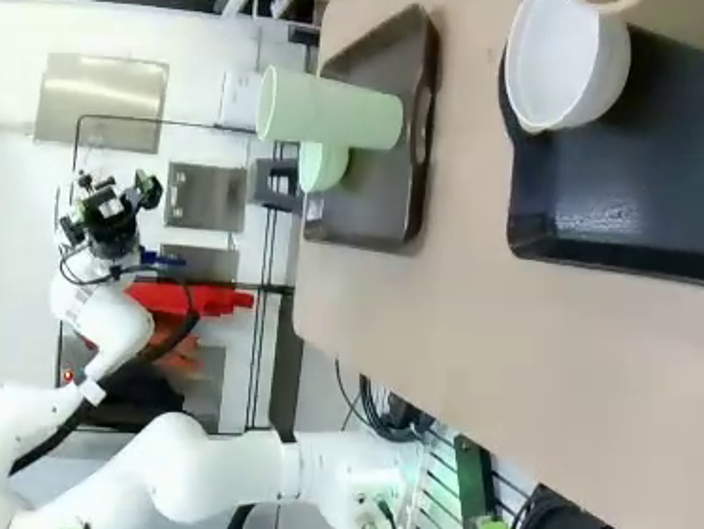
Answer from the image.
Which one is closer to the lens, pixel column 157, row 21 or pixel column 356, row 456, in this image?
Pixel column 356, row 456.
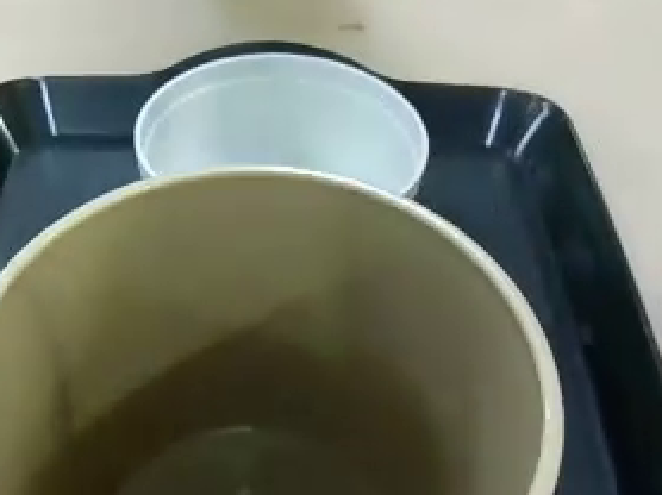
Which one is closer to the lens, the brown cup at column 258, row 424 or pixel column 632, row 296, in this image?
The brown cup at column 258, row 424.
